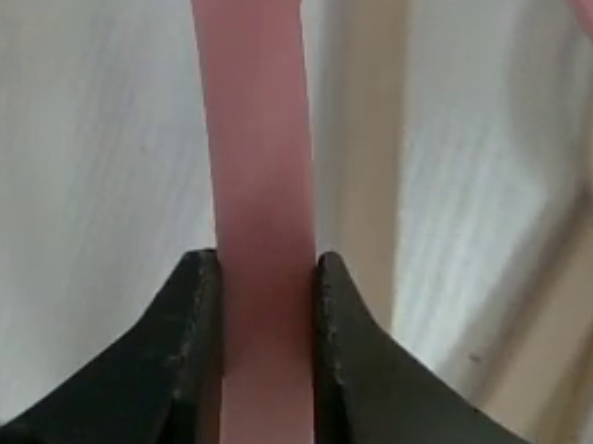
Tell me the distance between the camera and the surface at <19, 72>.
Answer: 22.5 cm.
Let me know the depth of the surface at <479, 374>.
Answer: 25.5 cm.
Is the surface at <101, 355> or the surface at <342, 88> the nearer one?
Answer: The surface at <101, 355>.
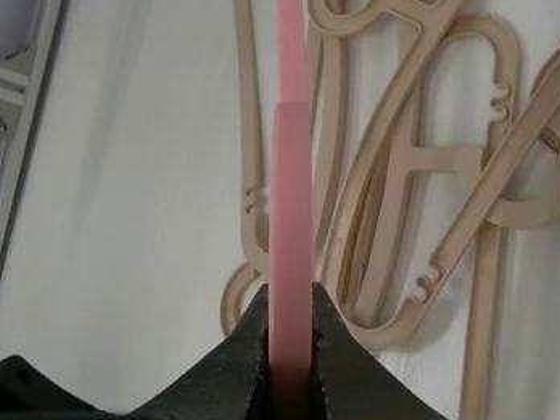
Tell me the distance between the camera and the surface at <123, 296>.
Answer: 60.5 cm.
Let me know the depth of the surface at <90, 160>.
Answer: 68.5 cm.
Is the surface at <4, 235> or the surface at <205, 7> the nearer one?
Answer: The surface at <205, 7>.
